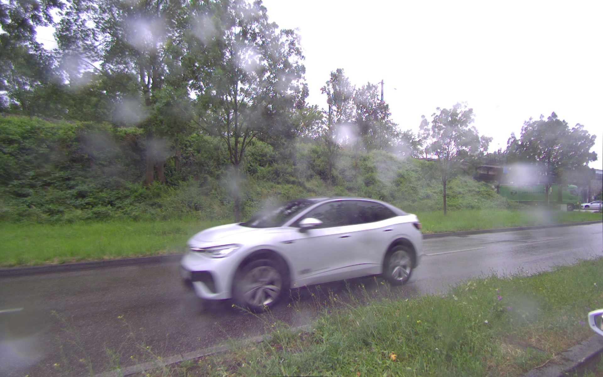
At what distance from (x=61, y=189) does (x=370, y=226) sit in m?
15.5

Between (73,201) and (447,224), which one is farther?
(447,224)

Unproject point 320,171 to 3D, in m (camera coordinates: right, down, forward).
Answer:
(1.32, -1.47, 24.58)

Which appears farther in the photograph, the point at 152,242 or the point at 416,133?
the point at 416,133

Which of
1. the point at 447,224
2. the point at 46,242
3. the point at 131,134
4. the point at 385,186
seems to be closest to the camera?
the point at 46,242

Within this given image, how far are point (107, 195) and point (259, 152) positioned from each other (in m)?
11.2

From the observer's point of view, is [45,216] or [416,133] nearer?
[45,216]

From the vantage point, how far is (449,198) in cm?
2737

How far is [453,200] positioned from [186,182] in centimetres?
2123

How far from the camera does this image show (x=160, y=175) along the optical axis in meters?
17.6

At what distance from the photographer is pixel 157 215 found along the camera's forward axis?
14.1 metres

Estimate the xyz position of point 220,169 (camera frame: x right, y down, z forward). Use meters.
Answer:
(-5.34, -1.30, 19.81)

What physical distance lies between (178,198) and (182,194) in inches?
46.6

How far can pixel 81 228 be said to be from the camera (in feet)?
37.0

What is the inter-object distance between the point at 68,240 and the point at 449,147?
2137 centimetres

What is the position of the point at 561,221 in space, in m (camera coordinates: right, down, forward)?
(17.36, 2.01, 20.84)

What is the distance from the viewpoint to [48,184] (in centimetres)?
1473

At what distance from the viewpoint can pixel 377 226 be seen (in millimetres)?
5487

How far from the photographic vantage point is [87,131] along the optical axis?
18.7 m

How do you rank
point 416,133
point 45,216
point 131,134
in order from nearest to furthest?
point 45,216
point 131,134
point 416,133

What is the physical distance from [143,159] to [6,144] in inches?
255

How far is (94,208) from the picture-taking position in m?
13.1

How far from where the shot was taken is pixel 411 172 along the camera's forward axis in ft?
104
